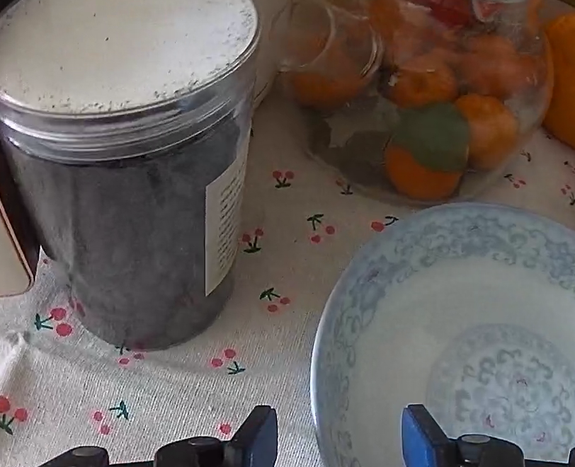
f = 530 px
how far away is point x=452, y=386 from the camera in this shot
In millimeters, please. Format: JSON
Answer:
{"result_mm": 192}
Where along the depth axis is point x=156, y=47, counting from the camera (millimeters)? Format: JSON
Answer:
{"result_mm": 126}
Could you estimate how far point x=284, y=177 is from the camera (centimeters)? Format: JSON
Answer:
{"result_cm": 27.2}
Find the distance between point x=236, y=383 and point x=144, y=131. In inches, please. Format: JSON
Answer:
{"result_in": 4.6}
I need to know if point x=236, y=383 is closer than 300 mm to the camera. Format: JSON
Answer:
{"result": true}
